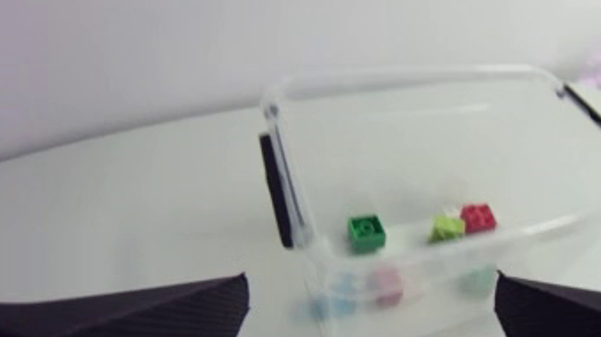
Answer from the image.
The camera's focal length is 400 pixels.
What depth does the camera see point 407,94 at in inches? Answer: 12.6
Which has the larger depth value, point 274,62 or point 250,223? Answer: point 274,62
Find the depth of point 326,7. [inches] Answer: 21.2
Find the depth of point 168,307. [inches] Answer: 2.8
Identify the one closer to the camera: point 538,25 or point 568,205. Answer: point 568,205
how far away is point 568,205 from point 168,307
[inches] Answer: 14.5
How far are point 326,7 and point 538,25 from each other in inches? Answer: 17.1
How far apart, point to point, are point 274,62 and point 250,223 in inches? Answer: 10.2
